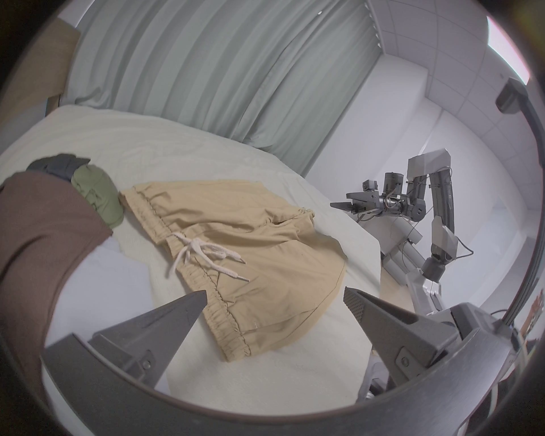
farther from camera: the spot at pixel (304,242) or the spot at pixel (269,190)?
The spot at pixel (269,190) is more distant.
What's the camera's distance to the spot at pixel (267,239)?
Maybe 0.283 m.
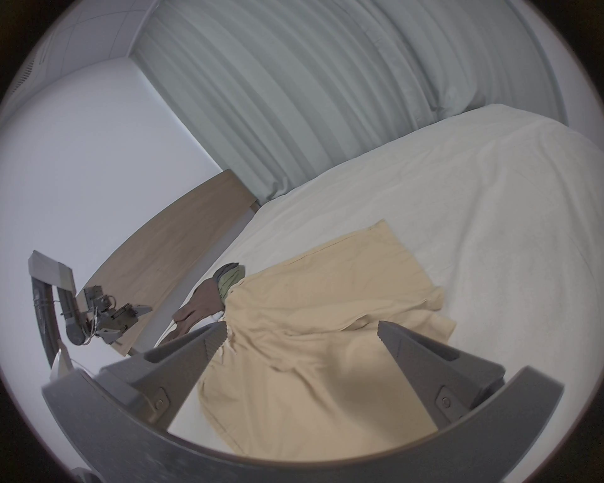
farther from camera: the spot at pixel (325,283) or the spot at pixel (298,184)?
The spot at pixel (298,184) is more distant.
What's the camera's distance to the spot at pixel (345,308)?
Maybe 0.188 m.
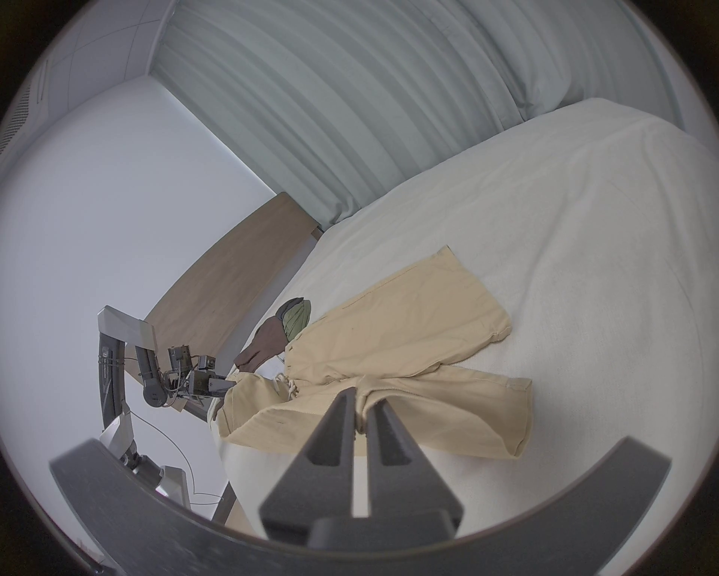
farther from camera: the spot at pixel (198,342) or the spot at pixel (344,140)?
The spot at pixel (344,140) is more distant.
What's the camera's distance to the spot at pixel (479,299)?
Maybe 0.232 m.
